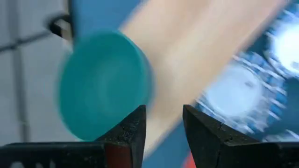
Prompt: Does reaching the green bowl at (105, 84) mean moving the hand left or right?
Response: left

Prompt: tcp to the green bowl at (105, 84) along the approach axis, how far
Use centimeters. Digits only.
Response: 16.3

